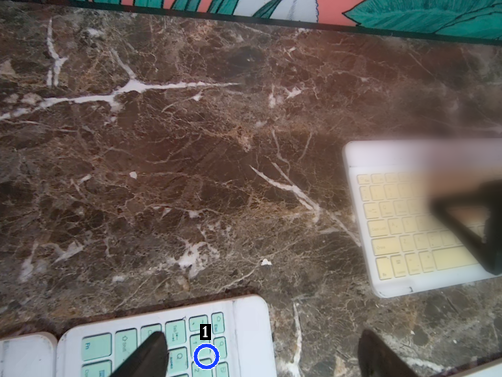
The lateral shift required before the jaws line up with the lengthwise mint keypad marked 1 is 4.1 centimeters left.
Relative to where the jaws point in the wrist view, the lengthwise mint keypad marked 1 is 8.6 centimeters down.
